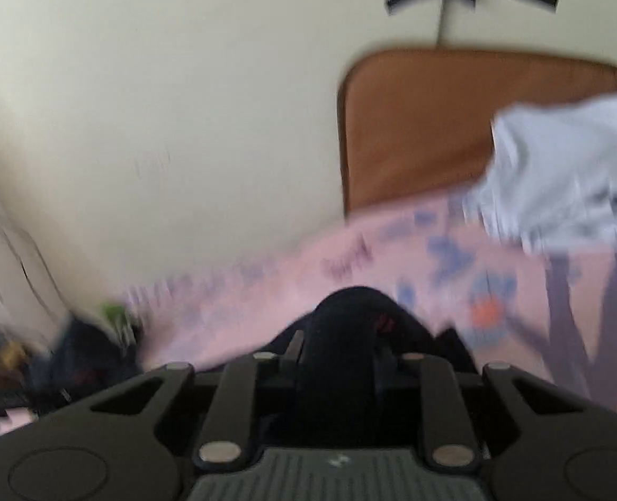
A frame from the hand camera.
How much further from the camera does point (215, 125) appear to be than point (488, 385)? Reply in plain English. In this image, point (215, 125) is behind point (488, 385) by roughly 15.3 inches.
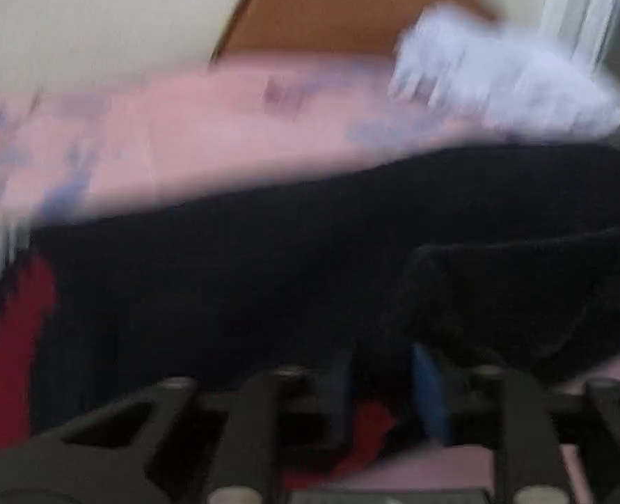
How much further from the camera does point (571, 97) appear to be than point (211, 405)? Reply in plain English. In this image, point (571, 97) is behind point (211, 405) by roughly 13.8 inches.
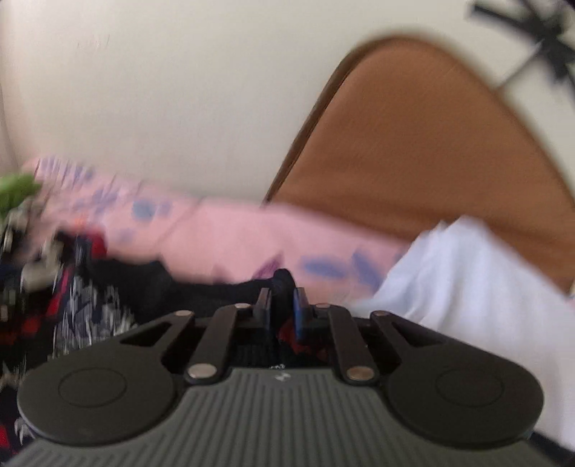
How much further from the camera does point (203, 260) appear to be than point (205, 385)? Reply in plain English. In this image, point (203, 260) is behind point (205, 385) by roughly 6.8 inches.
